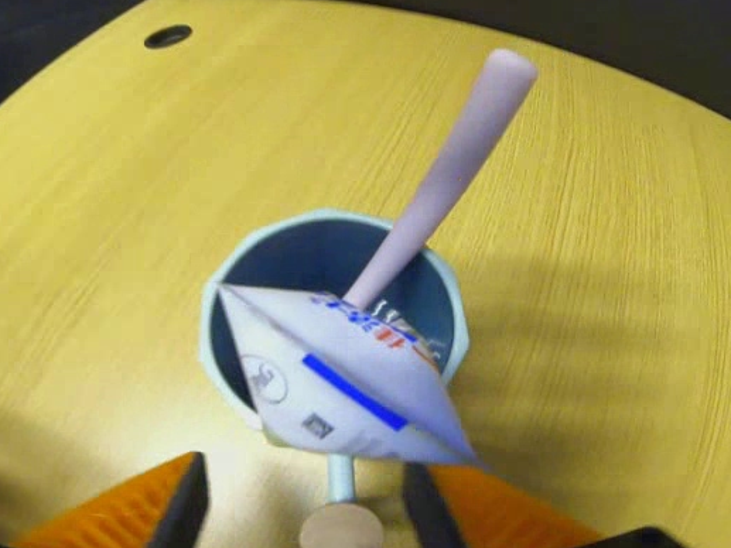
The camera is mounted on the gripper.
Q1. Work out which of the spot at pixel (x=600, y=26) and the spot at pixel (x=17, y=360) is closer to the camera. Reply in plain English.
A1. Comparing how far the spot at pixel (x=600, y=26) and the spot at pixel (x=17, y=360) are from the camera, the nearer is the spot at pixel (x=17, y=360).

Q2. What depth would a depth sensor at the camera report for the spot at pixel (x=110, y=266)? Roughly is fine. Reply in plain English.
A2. In camera coordinates, the spot at pixel (x=110, y=266) has a depth of 20 centimetres.

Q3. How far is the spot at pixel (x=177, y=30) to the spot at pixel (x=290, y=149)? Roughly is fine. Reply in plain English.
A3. A string stretched from the spot at pixel (x=177, y=30) to the spot at pixel (x=290, y=149) would measure 22 centimetres.

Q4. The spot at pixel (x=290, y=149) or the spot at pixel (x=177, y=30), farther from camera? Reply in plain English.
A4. Out of the spot at pixel (x=290, y=149) and the spot at pixel (x=177, y=30), the one further from the camera is the spot at pixel (x=177, y=30).

